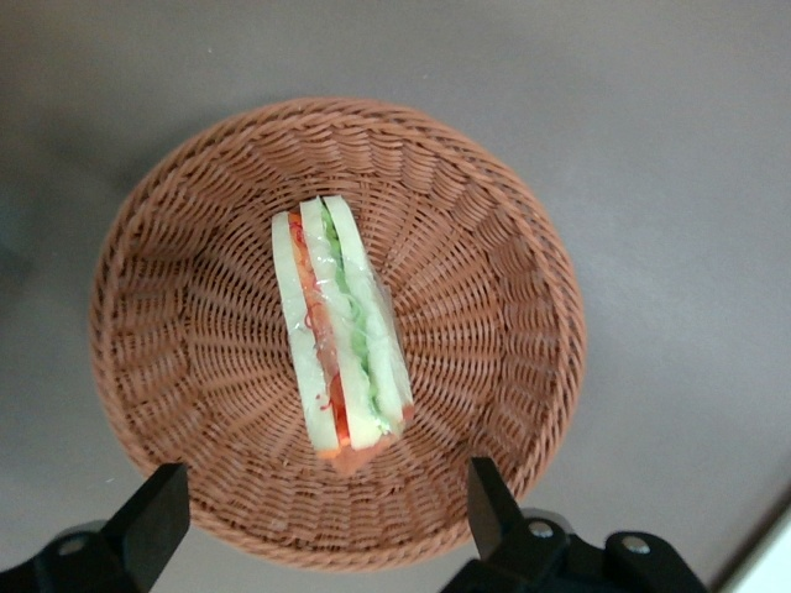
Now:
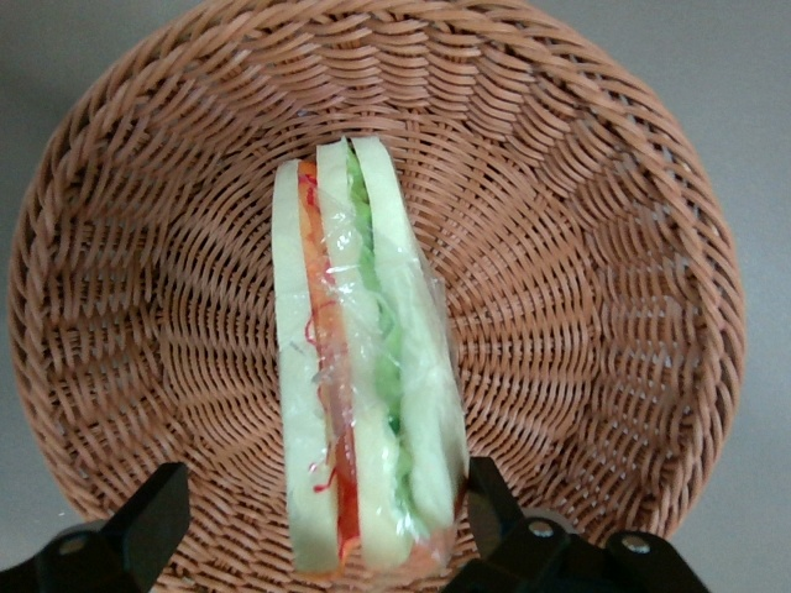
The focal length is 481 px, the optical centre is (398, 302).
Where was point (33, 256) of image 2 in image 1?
[109, 284]
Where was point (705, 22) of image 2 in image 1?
[560, 111]
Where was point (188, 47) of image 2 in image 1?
[214, 147]
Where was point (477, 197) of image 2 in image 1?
[411, 232]
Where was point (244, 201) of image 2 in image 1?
[248, 240]
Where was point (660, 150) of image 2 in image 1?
[519, 203]
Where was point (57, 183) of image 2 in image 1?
[126, 235]
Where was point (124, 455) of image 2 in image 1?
[165, 425]
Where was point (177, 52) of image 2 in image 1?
[207, 150]
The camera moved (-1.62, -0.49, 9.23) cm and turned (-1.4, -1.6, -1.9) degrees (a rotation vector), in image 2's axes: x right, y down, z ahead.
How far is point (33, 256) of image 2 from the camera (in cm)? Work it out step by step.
In image 1: (109, 284)
Lens distortion: small
With the camera's turn undone = (109, 284) rotated by (1.4, 1.6, 1.9) degrees = (128, 263)
Parallax in x = 128 - 33 = 95 px
Pixels from centre = 128 - 398 = -270 px
Depth = (focal length * move right - pixels from centre * move ahead) / parallax = (481 * (-1.62) - (-270) * 9.23) / 95 = (-779.22 - (-2492.1)) / 95 = 1712.88 / 95 = 18.0 cm
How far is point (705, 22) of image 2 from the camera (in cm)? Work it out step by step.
In image 1: (560, 111)
Lens distortion: small
With the camera's turn undone = (560, 111) rotated by (1.4, 1.6, 1.9) degrees = (583, 101)
Parallax in x = 583 - 705 = -122 px
Pixels from centre = 583 - 398 = 185 px
Depth = (focal length * move right - pixels from centre * move ahead) / parallax = (481 * (-1.62) - 185 * 9.23) / (-122) = (-779.22 - 1707.55) / (-122) = -2486.77 / (-122) = 20.4 cm
